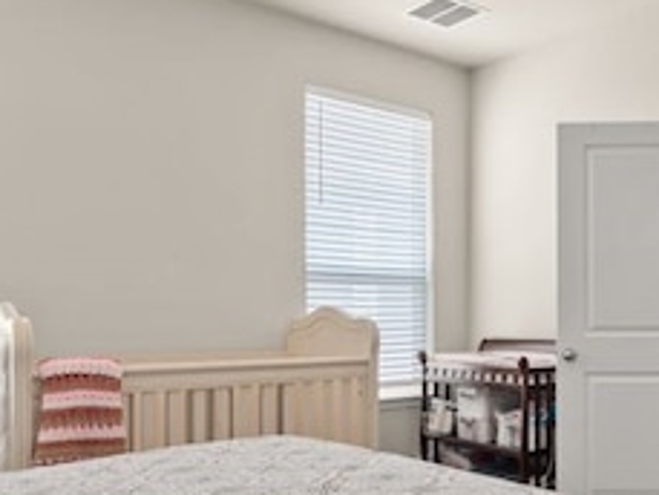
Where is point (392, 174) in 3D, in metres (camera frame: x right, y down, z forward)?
(0.40, -0.41, 4.41)

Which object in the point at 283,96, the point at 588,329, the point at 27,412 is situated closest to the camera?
the point at 27,412

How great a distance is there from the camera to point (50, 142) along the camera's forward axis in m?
3.45

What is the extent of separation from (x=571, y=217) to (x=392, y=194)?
4.00ft

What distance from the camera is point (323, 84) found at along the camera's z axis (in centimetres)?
417

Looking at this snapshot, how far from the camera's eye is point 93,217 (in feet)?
11.5

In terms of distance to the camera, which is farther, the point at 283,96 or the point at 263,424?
the point at 283,96

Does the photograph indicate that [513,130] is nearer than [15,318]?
No

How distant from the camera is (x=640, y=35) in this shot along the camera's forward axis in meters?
3.67

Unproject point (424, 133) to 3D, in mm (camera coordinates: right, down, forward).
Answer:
(595, -657, 4541)

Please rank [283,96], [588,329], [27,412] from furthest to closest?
[283,96]
[588,329]
[27,412]

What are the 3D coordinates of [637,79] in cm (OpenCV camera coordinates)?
(155, -85, 367)

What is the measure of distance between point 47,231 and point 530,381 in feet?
7.21

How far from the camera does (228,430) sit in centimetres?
322

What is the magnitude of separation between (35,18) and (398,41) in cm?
178

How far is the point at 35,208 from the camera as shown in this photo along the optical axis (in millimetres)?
3399

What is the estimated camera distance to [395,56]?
444cm

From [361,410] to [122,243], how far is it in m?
1.26

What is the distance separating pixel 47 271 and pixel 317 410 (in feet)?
4.00

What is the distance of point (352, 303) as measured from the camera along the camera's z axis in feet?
13.9

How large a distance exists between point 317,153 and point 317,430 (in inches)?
58.8

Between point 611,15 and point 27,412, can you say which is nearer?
point 27,412

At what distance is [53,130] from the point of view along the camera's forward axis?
3455 mm
